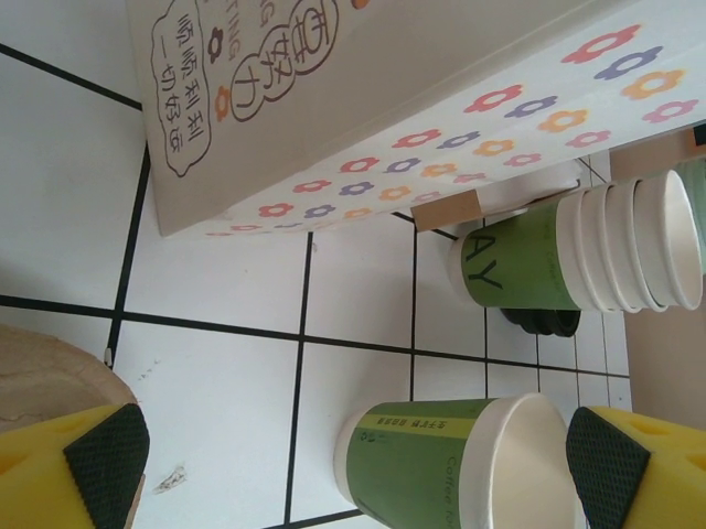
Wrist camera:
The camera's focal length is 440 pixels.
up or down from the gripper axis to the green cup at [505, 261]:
down
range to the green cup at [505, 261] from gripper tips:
255 mm
